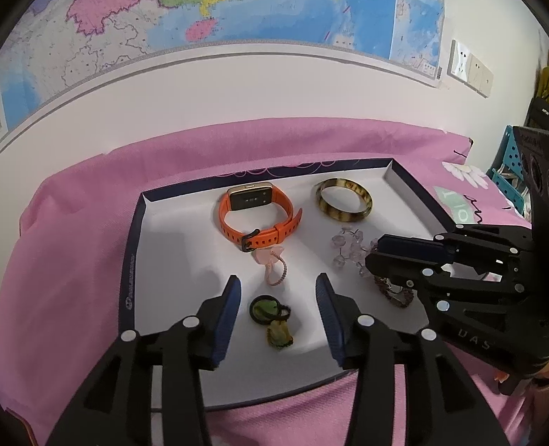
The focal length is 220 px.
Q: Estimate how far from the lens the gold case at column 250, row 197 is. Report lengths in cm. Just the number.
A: 20
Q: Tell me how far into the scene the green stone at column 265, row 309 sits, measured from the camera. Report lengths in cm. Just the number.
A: 14
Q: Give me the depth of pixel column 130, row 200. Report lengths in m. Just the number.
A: 0.22
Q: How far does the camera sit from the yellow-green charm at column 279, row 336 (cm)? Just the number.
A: 12
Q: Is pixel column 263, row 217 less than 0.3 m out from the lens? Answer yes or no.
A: yes
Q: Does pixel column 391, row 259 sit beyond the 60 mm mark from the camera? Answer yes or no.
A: yes
